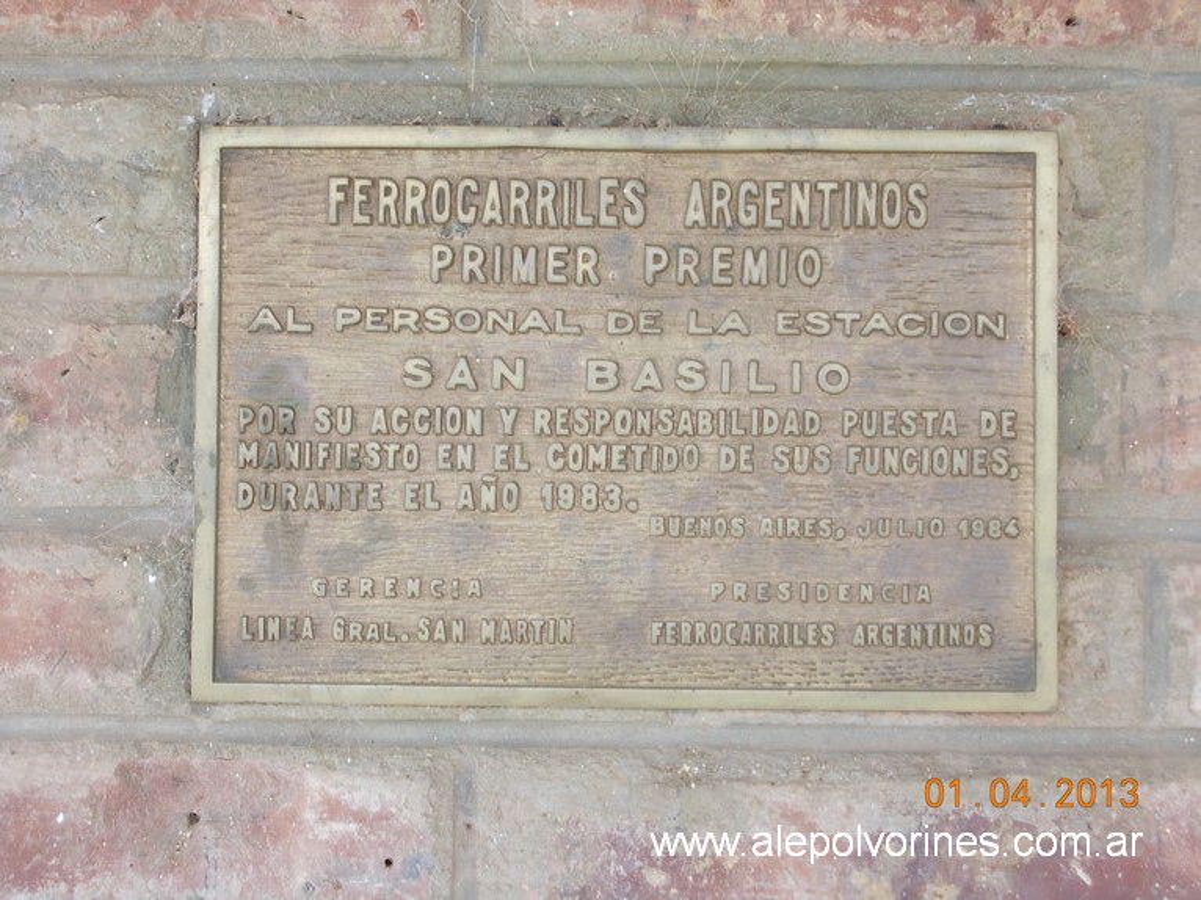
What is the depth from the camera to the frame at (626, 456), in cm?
86.5
